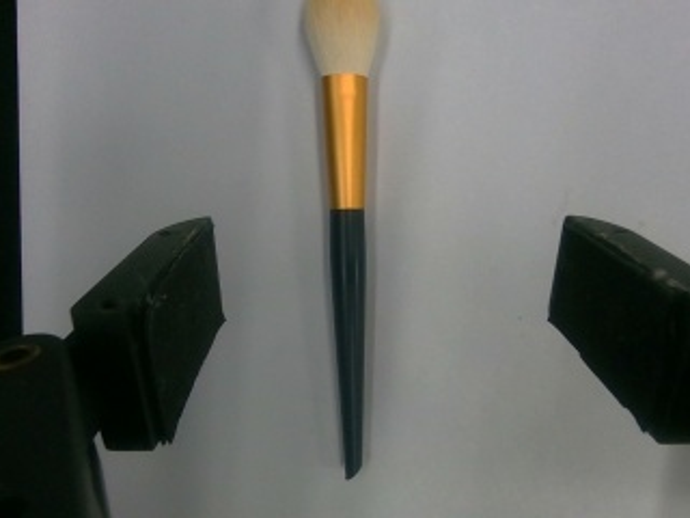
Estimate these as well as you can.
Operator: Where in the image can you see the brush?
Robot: 348,206
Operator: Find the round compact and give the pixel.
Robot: Round compact not found.
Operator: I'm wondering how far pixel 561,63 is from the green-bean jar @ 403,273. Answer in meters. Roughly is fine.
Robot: Green-bean jar not found.
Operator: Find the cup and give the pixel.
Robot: Not in view.
